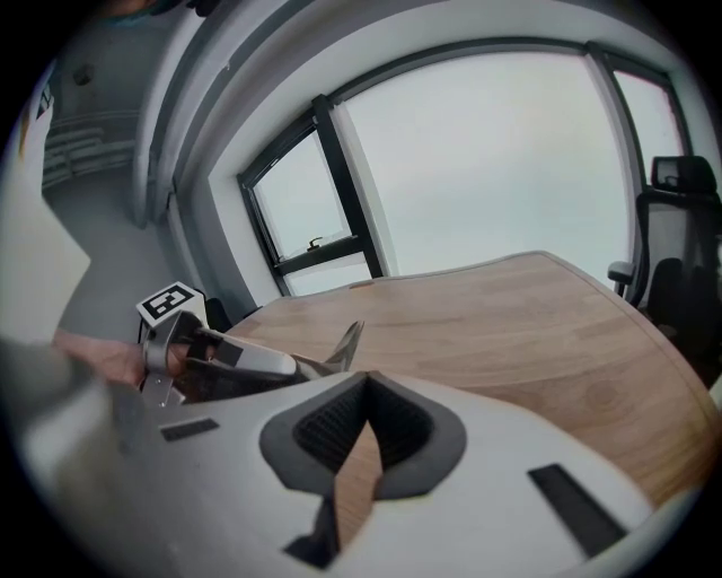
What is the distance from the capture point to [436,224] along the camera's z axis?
2.717ft

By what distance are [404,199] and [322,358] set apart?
850mm

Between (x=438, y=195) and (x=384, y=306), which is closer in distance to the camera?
(x=384, y=306)

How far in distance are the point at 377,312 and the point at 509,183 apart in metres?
0.88

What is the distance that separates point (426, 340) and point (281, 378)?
0.769ft

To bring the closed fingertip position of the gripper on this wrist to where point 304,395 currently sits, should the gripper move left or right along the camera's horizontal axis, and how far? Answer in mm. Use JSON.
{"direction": "left", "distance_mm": 23}

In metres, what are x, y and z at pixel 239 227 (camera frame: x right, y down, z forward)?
(-0.967, -0.455, 1.109)

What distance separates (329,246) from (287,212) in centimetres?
46.6

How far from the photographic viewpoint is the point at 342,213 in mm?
1008

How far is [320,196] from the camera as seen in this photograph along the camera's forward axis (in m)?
1.01

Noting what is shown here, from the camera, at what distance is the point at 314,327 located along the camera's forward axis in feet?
1.55

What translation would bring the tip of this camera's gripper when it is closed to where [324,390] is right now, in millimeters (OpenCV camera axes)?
(-14, 1, -26)

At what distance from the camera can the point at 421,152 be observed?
0.70m

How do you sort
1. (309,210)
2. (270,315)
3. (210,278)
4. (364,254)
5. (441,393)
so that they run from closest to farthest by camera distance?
(441,393) → (270,315) → (364,254) → (309,210) → (210,278)

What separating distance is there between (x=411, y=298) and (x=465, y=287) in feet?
0.48

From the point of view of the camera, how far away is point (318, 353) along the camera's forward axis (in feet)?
1.13

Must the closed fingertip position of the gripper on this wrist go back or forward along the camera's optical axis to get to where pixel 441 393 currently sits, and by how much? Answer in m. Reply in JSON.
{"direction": "back", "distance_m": 0.034}

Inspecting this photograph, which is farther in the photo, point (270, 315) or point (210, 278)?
point (210, 278)

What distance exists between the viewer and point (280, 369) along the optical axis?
13.9cm

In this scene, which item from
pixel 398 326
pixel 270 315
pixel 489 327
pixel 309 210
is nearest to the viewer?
pixel 489 327

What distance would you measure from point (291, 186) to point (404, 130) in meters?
0.81

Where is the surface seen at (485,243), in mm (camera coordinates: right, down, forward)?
(627, -223, 761)

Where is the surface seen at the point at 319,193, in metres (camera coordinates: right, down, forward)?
(-0.288, -0.596, 0.997)

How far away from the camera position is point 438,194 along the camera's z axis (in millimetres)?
762

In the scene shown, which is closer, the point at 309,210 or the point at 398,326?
the point at 398,326

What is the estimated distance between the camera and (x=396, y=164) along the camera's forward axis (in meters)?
0.77

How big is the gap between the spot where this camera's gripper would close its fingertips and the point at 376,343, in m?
0.22
